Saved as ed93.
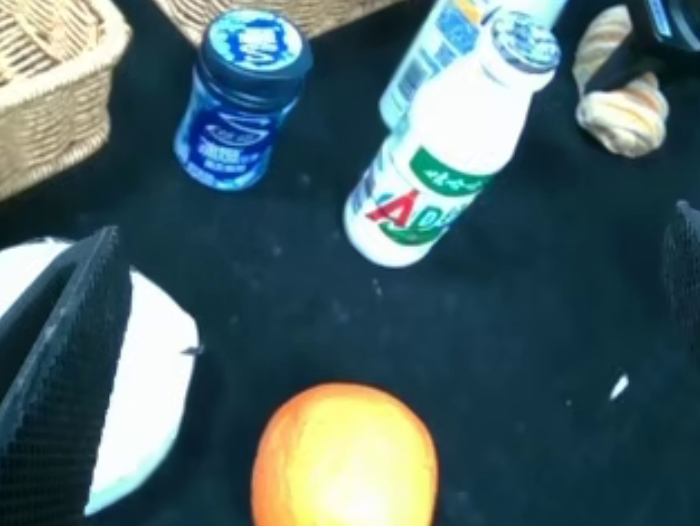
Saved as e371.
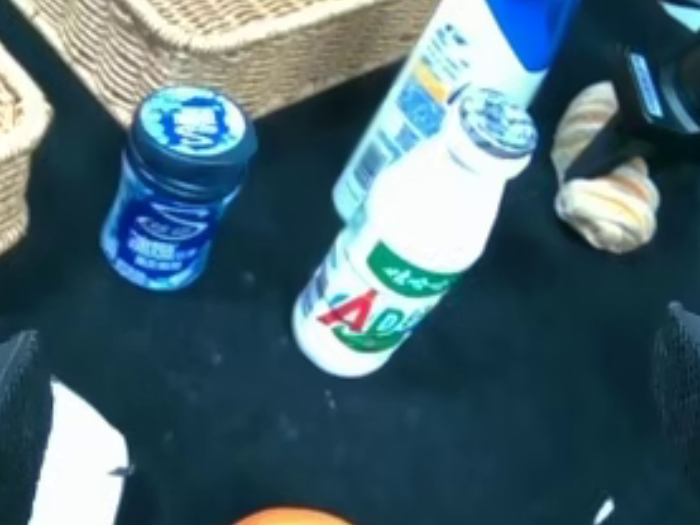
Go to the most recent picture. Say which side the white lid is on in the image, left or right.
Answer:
right
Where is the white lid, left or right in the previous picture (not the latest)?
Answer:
right
